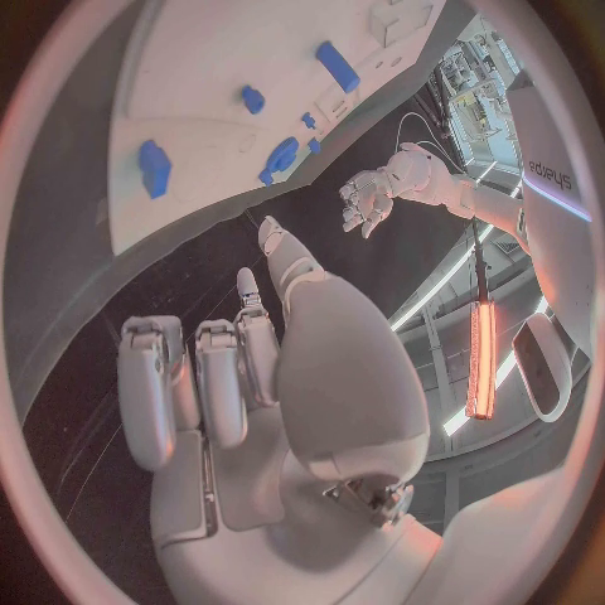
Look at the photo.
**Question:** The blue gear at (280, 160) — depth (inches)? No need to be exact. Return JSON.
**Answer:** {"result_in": 9}

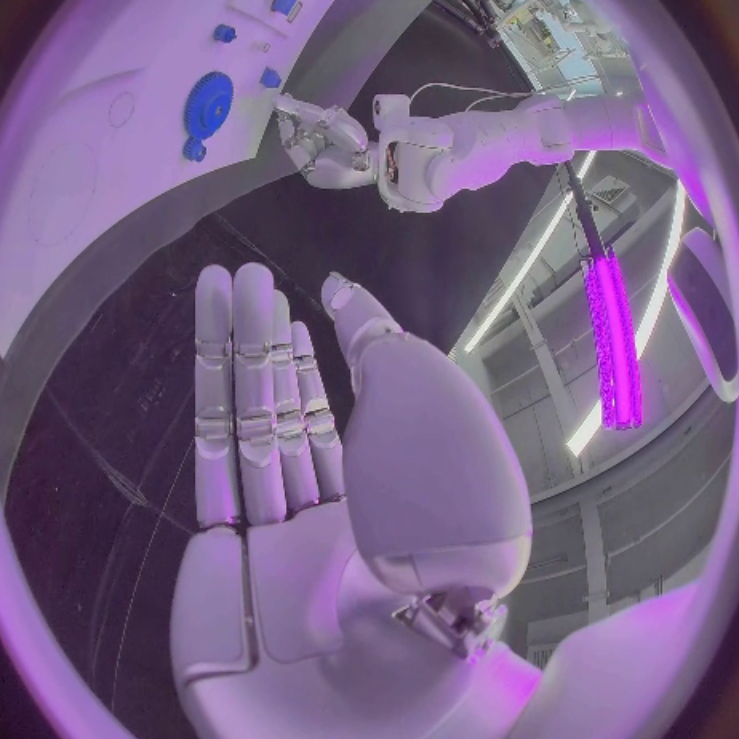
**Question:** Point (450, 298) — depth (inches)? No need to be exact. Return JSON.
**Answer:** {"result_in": 50}

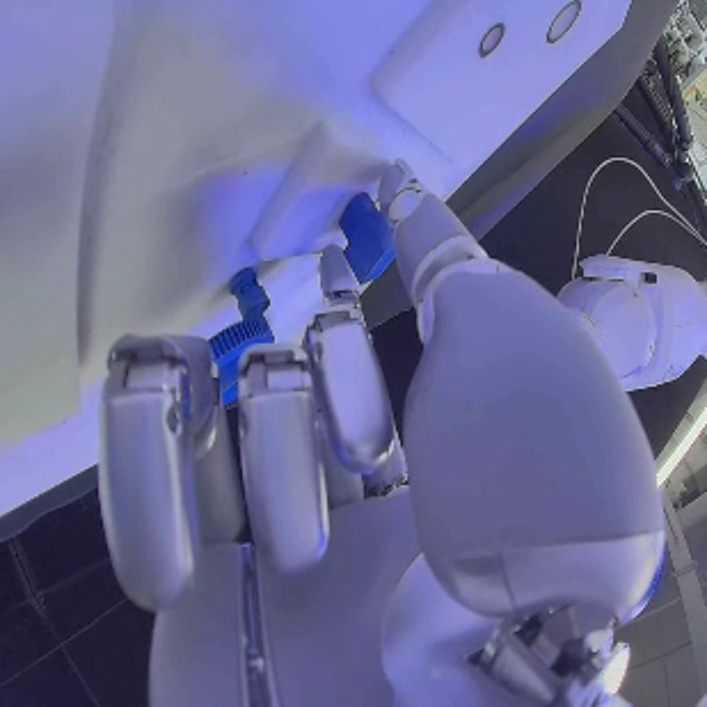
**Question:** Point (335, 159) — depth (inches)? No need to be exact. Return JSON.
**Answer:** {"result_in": 4}

